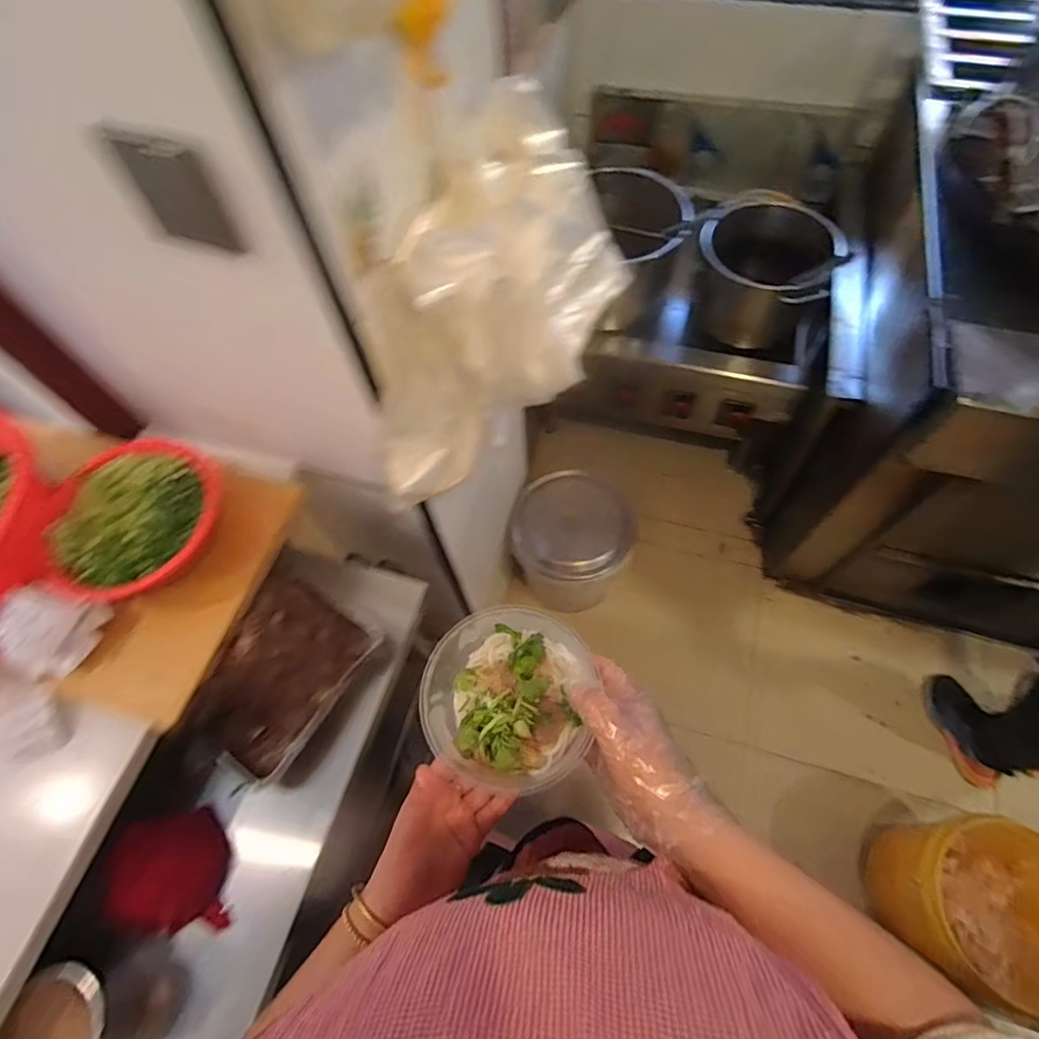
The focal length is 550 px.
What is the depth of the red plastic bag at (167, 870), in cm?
62.0
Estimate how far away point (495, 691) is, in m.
0.430
